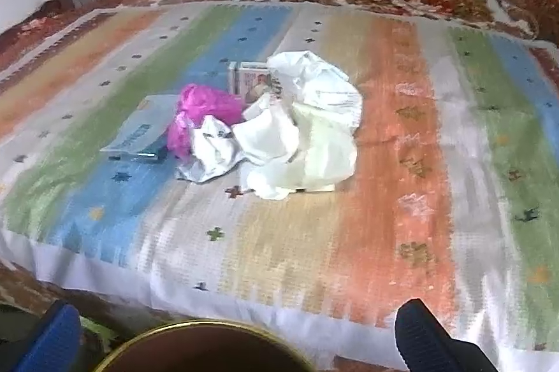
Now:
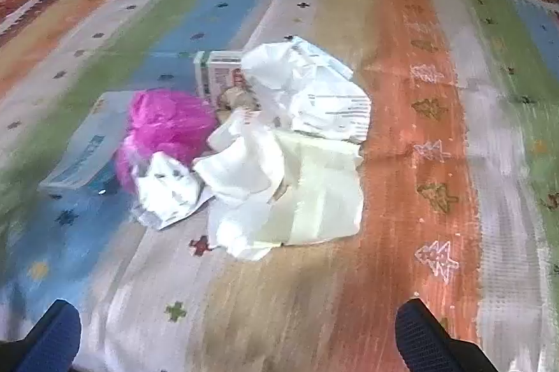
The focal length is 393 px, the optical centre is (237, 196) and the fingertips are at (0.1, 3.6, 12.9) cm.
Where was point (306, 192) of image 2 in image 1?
[314, 144]
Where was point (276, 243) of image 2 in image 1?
[292, 188]
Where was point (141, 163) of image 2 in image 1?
[194, 123]
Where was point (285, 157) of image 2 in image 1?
[299, 126]
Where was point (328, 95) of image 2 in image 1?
[330, 91]
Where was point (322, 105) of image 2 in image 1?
[325, 98]
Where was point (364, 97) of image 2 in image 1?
[358, 95]
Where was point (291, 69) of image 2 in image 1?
[304, 67]
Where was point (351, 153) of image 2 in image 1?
[346, 122]
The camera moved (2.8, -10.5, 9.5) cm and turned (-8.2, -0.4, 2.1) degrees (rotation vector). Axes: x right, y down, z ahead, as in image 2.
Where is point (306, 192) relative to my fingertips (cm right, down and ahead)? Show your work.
Match in image 1: (314, 144)
Lens distortion: small
Without the rotation = (314, 144) rotated by (8.2, 0.4, -2.1) degrees = (316, 82)
Disparity in y = 82 - 192 = -110 px
Pixels from centre = 82 - 196 = -114 px
Depth = (focal length × move down - pixels from centre × move ahead) / disparity = (393 × (-10.5) - (-114) × 9.5) / (-110) = (-4126.5 - (-1083)) / (-110) = -3043.5 / (-110) = 27.7 cm
Right of the camera = (x - centre x) × depth / focal length = (306 - 237) × 27.7 / 393 = 4.9 cm
Down from the camera = (y - centre y) × depth / focal length = (192 - 196) × 27.7 / 393 = -0.3 cm
From the fingertips = (right, down, depth) - fingertips = (4.9, -0.3, 27.7) - (0.1, 3.6, 12.9) = (4.8, -3.9, 14.8) cm
If I closed now, would that point be between the fingertips? no
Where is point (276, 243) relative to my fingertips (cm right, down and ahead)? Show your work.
Match in image 1: (292, 188)
Lens distortion: small
Without the rotation = (292, 188) rotated by (8.2, 0.4, -2.1) degrees = (294, 129)
Disparity in y = 129 - 243 = -114 px
Pixels from centre = 129 - 196 = -67 px
Depth = (focal length × move down - pixels from centre × move ahead) / disparity = (393 × (-10.5) - (-67) × 9.5) / (-114) = (-4126.5 - (-636.5)) / (-114) = -3490 / (-114) = 30.6 cm
Right of the camera = (x - centre x) × depth / focal length = (276 - 237) × 30.6 / 393 = 3.0 cm
Down from the camera = (y - centre y) × depth / focal length = (243 - 196) × 30.6 / 393 = 3.7 cm
From the fingertips = (right, down, depth) - fingertips = (3.0, 3.7, 30.6) - (0.1, 3.6, 12.9) = (2.9, 0.1, 17.7) cm
If I closed now, would that point be between the fingertips? no
